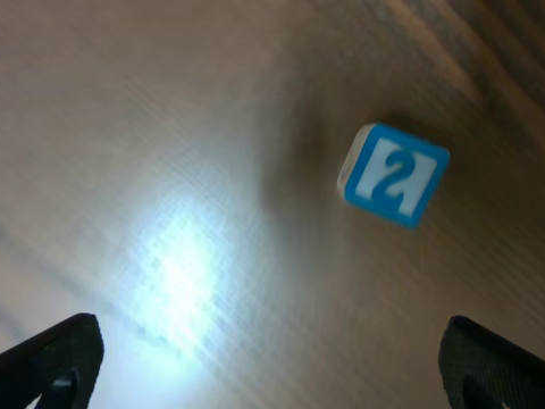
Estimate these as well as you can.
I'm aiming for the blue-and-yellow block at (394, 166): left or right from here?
Right for the blue-and-yellow block at (394, 166).

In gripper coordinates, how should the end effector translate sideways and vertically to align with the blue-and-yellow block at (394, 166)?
It's 45 millimeters to the right and 27 millimeters up in the gripper's frame.

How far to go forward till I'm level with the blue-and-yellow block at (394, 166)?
About 52 millimeters, forward only.

